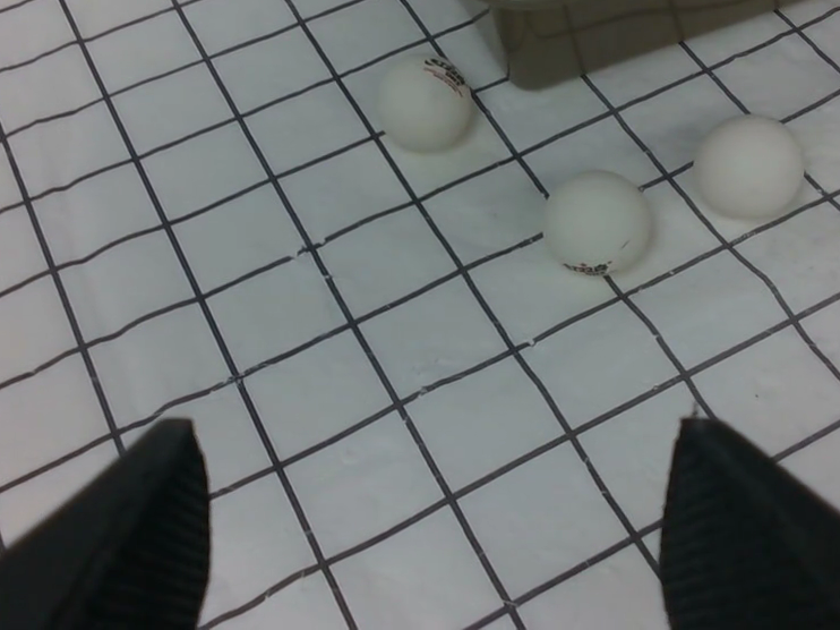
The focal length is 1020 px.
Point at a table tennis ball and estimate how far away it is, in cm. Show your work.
Position in the image: (597, 209)
Opposite edges: (545, 223), (653, 223)
Size in the image = 653 − 545 = 108 px
Physical size ≈ 4.1 cm
Depth = focal length × physical size ÷ size in the image = 1020 × 4.1 ÷ 108 = 38.7 cm
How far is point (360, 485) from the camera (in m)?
0.357
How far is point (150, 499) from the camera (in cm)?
9.6
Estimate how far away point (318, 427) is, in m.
0.370
